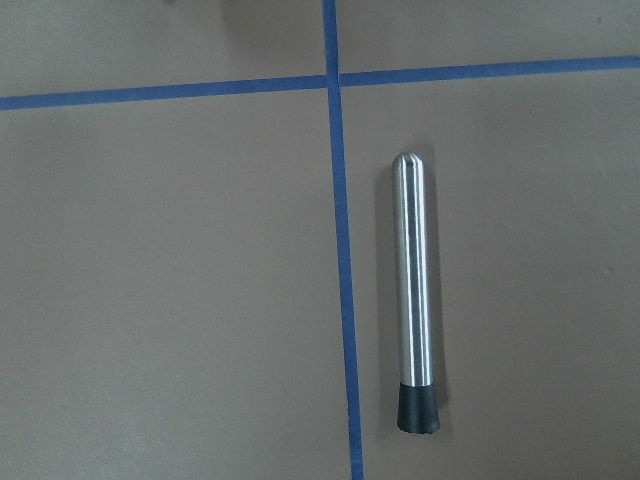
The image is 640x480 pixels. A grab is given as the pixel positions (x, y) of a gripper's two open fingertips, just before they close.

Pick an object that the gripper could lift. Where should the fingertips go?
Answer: [[365, 315], [461, 322]]

